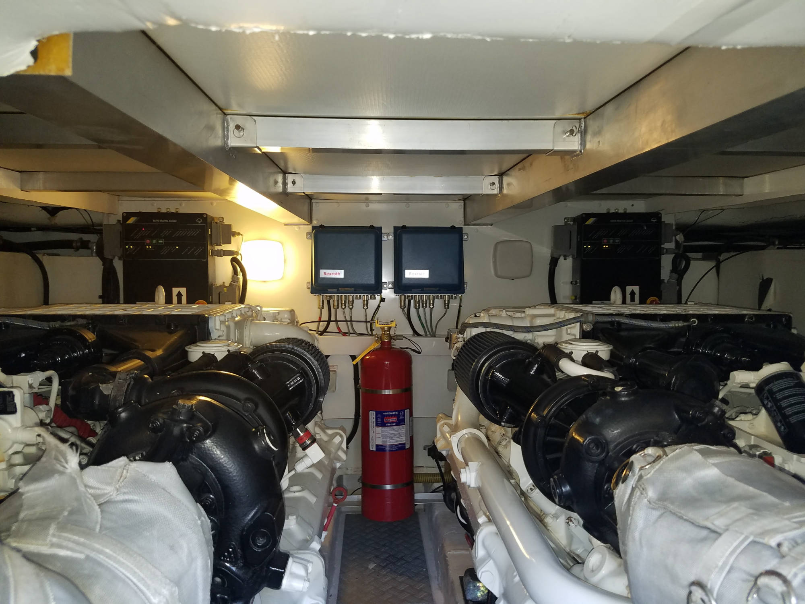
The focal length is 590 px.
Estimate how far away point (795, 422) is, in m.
1.07
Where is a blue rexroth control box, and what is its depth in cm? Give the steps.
Pixel: (428, 260)
Endpoints: (394, 251), (463, 269)
Apparent span = sqrt((463 - 394)**2 + (269 - 251)**2) = 71 px
Real span ~ 25.8 cm
Distance from the camera = focal length * real span / apparent span = 590 * 25.8 / 71 = 214.4 cm
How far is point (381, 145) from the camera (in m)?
1.24
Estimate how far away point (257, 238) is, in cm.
221.5
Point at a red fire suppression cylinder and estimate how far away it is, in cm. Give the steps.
Pixel: (386, 431)
Endpoints: (384, 325), (388, 520)
Apparent span = sqrt((388 - 384)**2 + (520 - 325)**2) = 195 px
Real span ~ 68.5 cm
Distance from the camera = focal length * real span / apparent span = 590 * 68.5 / 195 = 207.3 cm
